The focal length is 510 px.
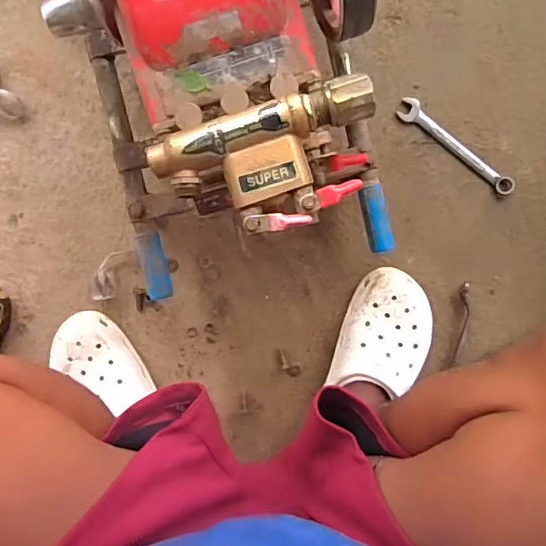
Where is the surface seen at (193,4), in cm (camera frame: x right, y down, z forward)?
(-6.3, -21.5, 40.4)

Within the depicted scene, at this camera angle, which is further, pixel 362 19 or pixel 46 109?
pixel 46 109

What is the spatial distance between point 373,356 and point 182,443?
293 mm

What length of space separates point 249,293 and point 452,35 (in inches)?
16.45

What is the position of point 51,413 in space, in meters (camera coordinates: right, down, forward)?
(-0.141, 0.089, 0.322)

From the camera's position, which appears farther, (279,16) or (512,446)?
(279,16)

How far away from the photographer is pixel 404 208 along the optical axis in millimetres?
673

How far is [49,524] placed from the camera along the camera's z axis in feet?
0.954

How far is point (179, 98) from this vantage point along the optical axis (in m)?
0.427

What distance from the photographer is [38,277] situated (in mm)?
671

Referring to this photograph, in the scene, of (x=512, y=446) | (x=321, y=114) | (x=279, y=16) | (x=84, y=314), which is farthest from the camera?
(x=84, y=314)

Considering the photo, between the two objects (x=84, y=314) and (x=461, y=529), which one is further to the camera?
(x=84, y=314)

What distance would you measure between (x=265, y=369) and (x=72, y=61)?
469 millimetres

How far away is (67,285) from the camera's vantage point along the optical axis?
0.670 metres

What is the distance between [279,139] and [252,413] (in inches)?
17.14

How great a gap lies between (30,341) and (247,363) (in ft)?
0.952

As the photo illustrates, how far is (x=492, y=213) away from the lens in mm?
663

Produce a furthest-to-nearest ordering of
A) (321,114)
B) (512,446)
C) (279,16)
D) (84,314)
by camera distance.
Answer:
(84,314), (279,16), (321,114), (512,446)

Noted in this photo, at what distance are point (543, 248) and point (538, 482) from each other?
0.517 m

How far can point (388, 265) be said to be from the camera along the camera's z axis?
67.2 centimetres

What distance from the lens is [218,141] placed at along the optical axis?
360 mm

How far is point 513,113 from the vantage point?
2.165ft

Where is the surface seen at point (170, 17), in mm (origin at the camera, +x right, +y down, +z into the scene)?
(-82, -205, 407)
